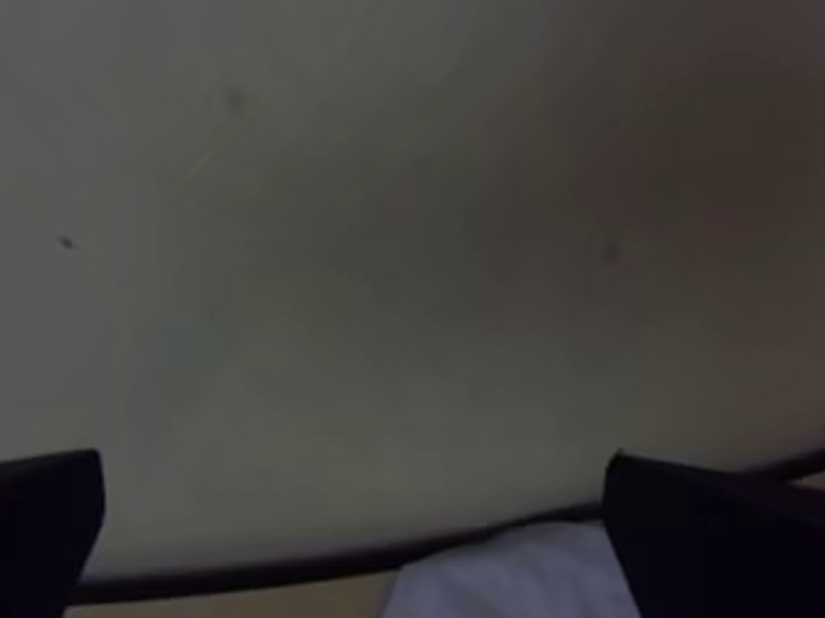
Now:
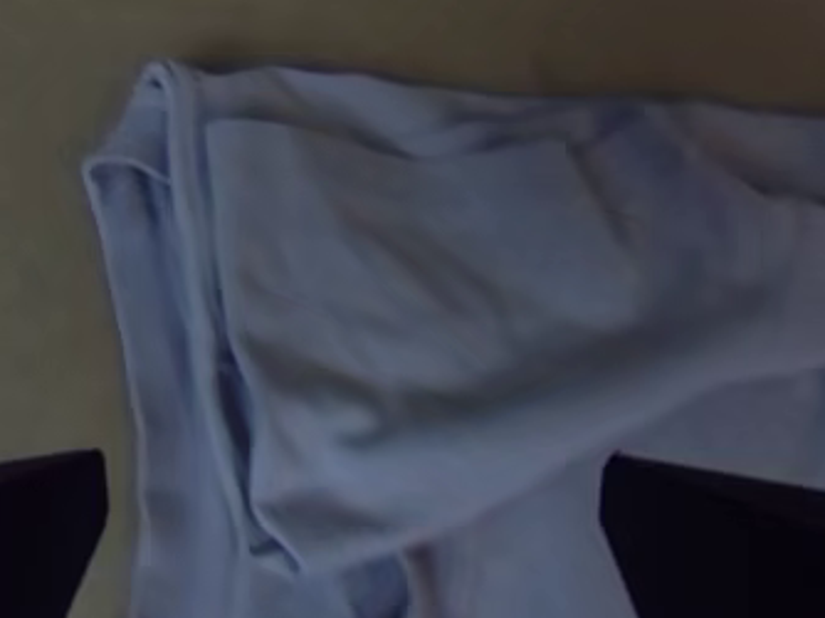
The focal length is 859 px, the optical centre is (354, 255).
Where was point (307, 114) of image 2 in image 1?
out of view
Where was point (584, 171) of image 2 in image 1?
out of view
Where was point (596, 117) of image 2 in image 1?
out of view
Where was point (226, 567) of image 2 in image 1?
out of view
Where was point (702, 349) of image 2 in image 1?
out of view
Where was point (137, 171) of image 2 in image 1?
out of view
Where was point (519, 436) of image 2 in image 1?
out of view
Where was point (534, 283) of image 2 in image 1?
out of view
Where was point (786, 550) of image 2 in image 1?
on the gripper
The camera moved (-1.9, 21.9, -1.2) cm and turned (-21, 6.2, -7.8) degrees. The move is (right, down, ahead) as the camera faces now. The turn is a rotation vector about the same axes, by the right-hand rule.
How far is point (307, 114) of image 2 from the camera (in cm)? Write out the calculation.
In image 1: out of view, so can't triangulate
Depth: about 26.2 cm
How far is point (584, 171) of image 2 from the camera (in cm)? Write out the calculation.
In image 1: out of view, so can't triangulate
Depth: about 27.1 cm
